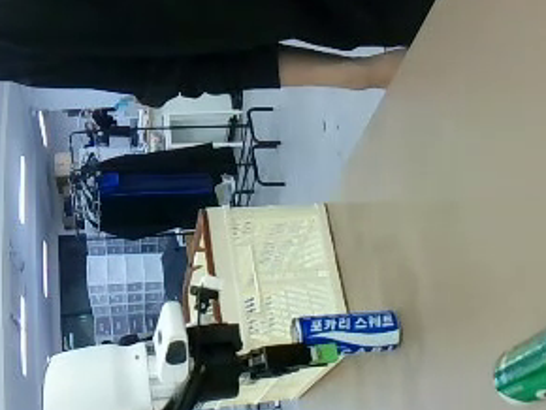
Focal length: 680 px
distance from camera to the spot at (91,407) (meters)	0.7
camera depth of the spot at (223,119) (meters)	6.6
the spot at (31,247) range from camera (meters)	5.8
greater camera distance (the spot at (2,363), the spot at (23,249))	spot at (23,249)
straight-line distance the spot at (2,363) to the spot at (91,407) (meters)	4.6
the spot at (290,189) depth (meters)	4.8
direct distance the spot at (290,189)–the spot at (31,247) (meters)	2.6
